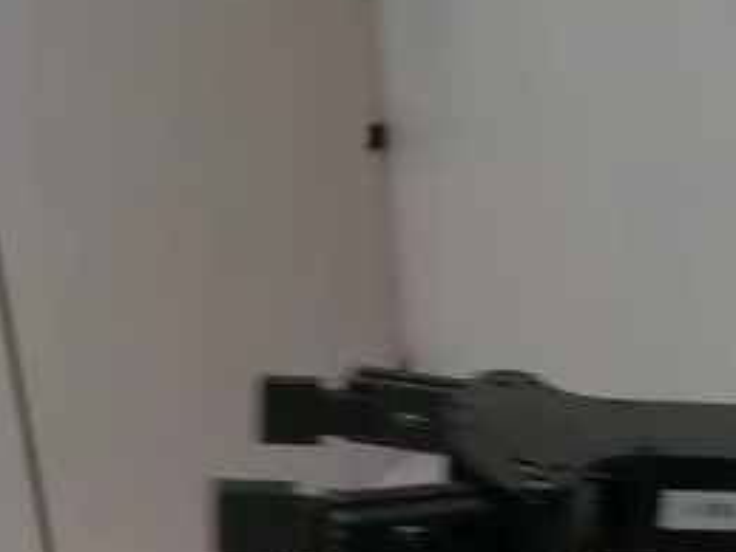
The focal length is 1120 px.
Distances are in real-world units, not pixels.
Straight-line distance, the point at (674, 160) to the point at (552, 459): 57cm.
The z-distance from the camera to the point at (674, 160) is 79cm.
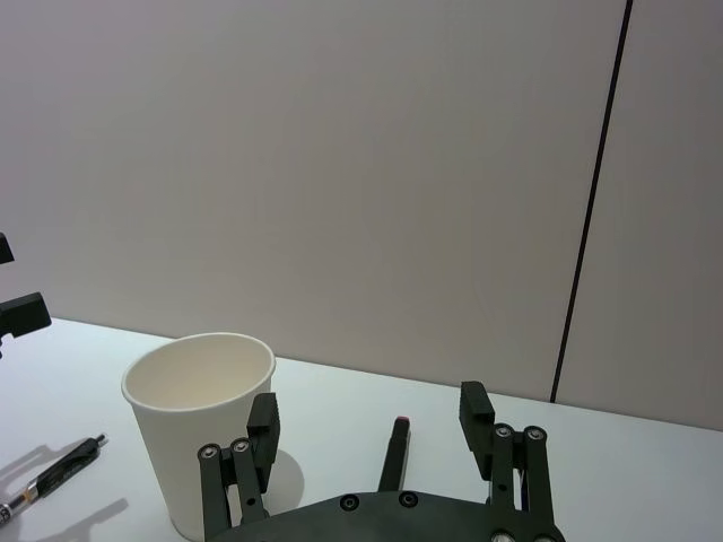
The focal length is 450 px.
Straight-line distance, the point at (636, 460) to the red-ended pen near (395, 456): 20cm.
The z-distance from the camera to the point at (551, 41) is 32cm.
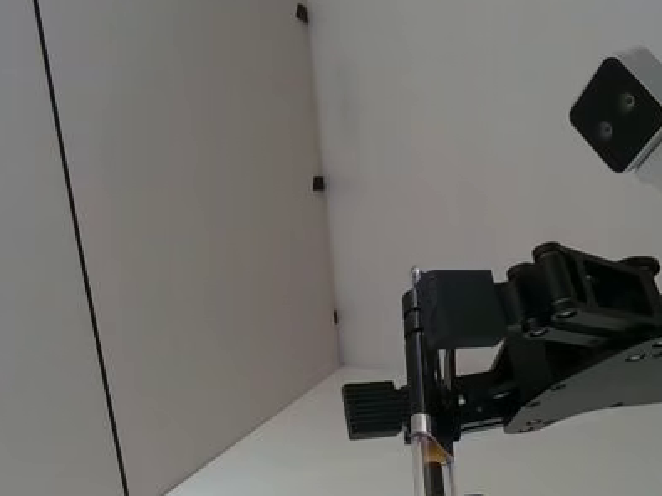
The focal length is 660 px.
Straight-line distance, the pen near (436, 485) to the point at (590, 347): 6cm.
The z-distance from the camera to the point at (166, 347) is 61cm.
